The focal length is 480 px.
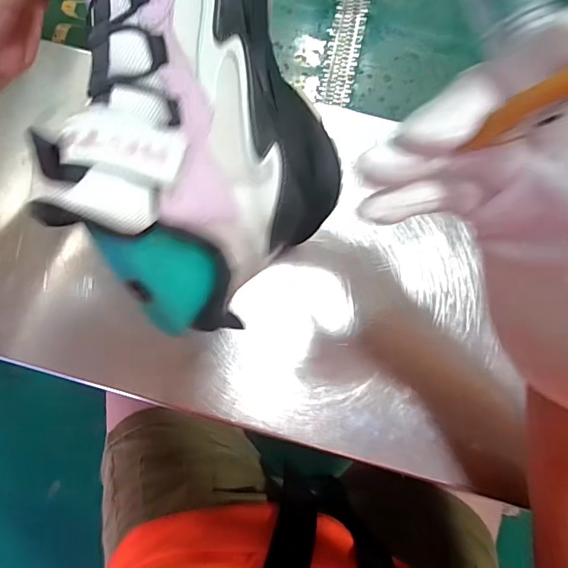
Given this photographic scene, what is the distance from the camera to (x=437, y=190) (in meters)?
0.180

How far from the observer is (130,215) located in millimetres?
182

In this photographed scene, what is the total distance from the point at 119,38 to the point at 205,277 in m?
0.114

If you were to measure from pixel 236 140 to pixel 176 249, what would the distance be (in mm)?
57

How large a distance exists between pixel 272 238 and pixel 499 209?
103 millimetres

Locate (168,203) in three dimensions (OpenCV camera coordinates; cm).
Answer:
(-5.0, -3.5, 19.3)

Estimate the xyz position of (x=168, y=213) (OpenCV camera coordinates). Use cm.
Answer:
(-5.0, -3.1, 19.4)

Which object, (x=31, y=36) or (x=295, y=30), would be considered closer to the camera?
(x=31, y=36)

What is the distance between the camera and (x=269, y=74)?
0.236m

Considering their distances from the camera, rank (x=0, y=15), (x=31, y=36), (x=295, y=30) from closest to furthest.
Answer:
(x=0, y=15)
(x=31, y=36)
(x=295, y=30)

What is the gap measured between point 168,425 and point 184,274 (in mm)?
328

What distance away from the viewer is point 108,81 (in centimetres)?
18.2

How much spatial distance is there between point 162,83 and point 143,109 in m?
0.014

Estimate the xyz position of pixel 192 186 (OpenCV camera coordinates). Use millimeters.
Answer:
(-41, -43, 200)

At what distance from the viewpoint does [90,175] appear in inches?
6.74

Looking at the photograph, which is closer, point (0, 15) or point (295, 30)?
point (0, 15)

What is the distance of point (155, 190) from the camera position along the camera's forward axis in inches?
7.41

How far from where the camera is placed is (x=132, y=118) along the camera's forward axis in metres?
0.181

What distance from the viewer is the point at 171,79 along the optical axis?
186 mm

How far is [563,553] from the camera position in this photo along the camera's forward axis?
0.971 feet

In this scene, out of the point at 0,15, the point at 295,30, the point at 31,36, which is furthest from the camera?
the point at 295,30

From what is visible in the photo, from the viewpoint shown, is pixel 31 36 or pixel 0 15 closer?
pixel 0 15
